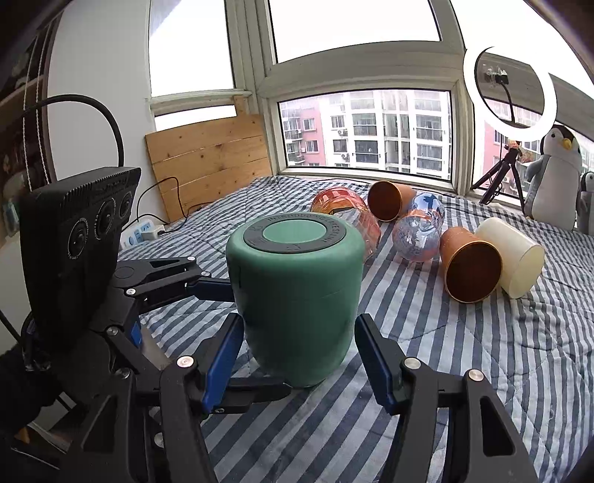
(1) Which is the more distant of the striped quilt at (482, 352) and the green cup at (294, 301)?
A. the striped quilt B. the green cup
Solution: A.
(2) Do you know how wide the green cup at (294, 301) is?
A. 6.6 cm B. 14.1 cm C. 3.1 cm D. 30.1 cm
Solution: A.
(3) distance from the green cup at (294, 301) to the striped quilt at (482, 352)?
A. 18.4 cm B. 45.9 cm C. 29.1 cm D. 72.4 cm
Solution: A.
